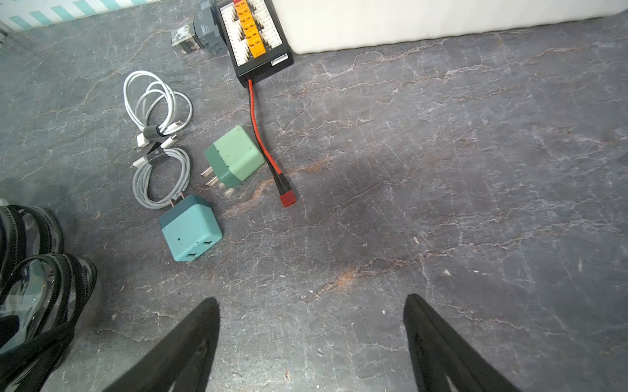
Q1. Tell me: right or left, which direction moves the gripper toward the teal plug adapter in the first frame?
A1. left

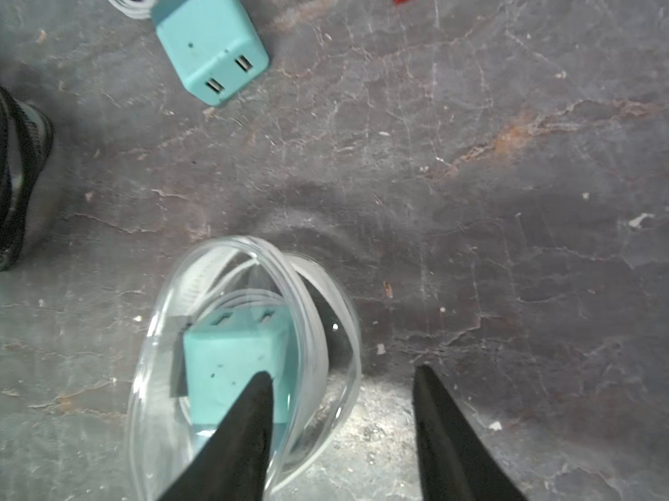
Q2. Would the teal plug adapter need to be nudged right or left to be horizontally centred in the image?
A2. right

